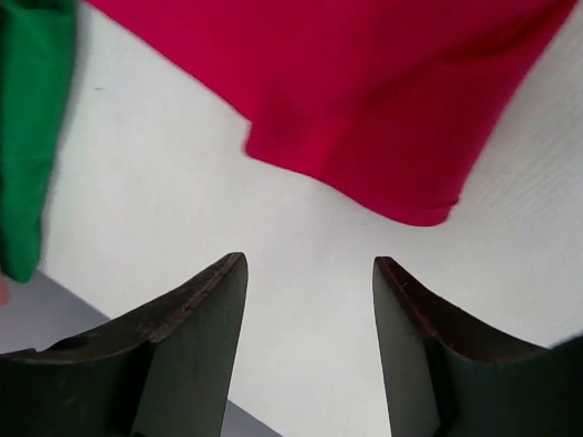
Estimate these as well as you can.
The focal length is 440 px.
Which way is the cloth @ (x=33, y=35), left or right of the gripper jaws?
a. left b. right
a. left
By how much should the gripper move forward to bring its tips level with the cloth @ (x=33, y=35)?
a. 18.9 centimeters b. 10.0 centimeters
b. 10.0 centimeters
